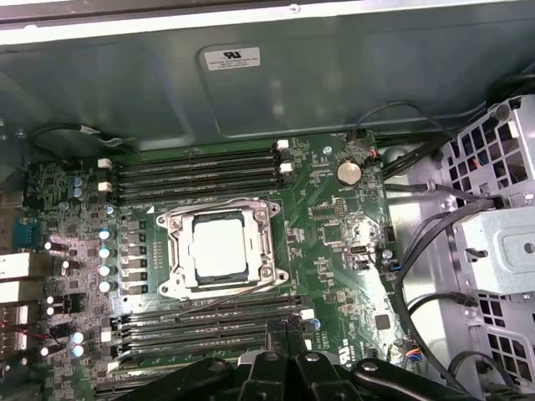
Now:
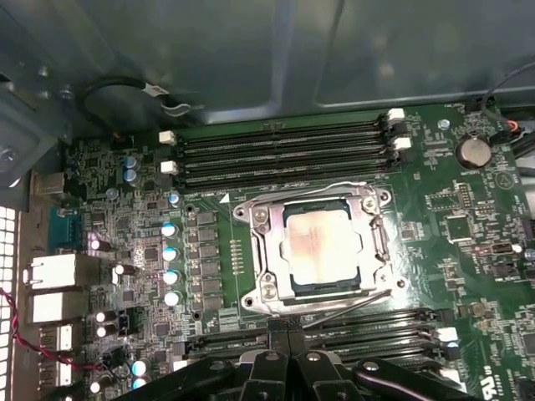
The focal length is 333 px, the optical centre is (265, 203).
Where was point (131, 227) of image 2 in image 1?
[78, 232]
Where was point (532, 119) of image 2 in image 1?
[407, 144]
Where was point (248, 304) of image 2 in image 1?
[164, 291]
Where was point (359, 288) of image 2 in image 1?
[247, 280]
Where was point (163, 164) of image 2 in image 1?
[100, 184]
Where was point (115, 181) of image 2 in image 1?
[67, 196]
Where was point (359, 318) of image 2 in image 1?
[247, 302]
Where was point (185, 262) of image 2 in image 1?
[118, 259]
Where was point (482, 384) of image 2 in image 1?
[340, 353]
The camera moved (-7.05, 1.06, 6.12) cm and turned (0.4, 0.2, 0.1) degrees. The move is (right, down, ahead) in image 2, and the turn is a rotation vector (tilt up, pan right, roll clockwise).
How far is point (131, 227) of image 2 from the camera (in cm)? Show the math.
Same point in image 1: (78, 232)
Lens distortion: small
Corrected for the turn = (78, 232) rotated by (-0.4, -0.2, -0.1) degrees = (76, 235)
Shift in x = 76 - 131 = -55 px
Pixels from centre = 76 - 265 = -189 px
Depth = (focal length · move right - pixels from centre · move ahead) / shift = (333 · (-7.05) - (-189) · 6.12) / (-55) = (-2347.65 - (-1156.68)) / (-55) = -1190.97 / (-55) = 21.7 cm
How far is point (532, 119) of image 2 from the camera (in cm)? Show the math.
Same point in image 1: (407, 144)
Lens distortion: small
Corrected for the turn = (407, 144) rotated by (-0.4, -0.2, -0.1) degrees = (405, 146)
Shift in x = 405 - 532 = -127 px
Pixels from centre = 405 - 265 = 140 px
Depth = (focal length · move right - pixels from centre · move ahead) / shift = (333 · (-7.05) - 140 · 6.12) / (-127) = (-2347.65 - 856.8) / (-127) = -3204.45 / (-127) = 25.2 cm
